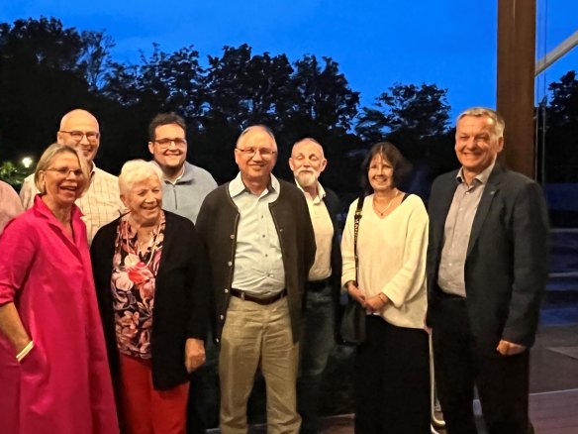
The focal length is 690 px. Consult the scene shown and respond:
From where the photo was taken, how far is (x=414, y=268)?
10.1ft

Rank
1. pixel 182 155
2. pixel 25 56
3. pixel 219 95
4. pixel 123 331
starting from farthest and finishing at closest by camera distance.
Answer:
pixel 219 95 → pixel 25 56 → pixel 182 155 → pixel 123 331

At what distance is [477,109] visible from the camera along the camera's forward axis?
304cm

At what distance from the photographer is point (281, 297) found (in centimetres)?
317

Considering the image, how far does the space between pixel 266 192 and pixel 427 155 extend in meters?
19.1

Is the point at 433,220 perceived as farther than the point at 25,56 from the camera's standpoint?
No

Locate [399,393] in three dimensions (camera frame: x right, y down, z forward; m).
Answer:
(0.50, 0.81, 3.22)

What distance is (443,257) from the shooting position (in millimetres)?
3097

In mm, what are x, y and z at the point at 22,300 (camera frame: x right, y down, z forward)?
(-965, 303, 2409)

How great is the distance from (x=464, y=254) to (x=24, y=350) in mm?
1827

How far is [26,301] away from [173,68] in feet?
37.2

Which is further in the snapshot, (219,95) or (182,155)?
(219,95)

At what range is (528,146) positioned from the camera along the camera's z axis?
338 cm

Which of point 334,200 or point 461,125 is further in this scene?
point 334,200

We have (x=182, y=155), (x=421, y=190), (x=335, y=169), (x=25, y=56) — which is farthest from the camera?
(x=421, y=190)

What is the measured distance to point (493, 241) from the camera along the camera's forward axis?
115 inches

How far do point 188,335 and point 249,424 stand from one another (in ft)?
5.00

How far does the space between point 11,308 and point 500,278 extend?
1.94m

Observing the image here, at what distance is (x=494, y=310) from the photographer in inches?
116

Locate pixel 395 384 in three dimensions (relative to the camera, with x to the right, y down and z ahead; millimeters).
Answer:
(486, 773, 3219)

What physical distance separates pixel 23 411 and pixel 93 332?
0.37m

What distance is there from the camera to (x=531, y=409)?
4.39 metres

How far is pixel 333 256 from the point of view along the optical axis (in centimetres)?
352
